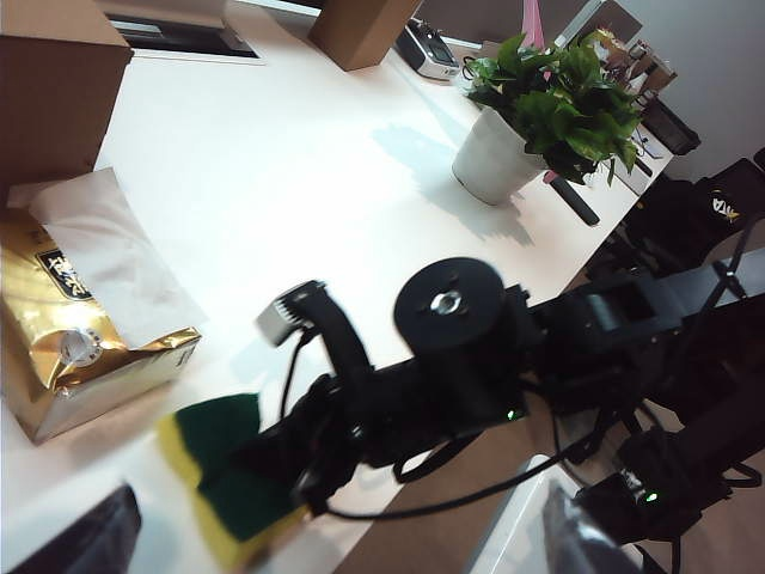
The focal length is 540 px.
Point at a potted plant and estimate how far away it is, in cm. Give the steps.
Location: (514, 144)
Edge pixels: (479, 117), (632, 129)
Span in the image = √((632 - 479)² + (129 - 117)²) = 153 px
True span ≈ 23.4 cm
Distance = focal length · true span / span in the image = 540 · 23.4 / 153 = 82.6 cm
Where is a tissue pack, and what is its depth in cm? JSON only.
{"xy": [83, 347], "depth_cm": 30.8}
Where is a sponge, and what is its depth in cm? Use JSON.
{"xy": [233, 477], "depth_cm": 35.8}
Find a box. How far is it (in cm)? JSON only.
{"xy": [49, 83], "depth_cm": 30.3}
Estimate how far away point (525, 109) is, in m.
0.811
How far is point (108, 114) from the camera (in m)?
0.349
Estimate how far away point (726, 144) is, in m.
3.258
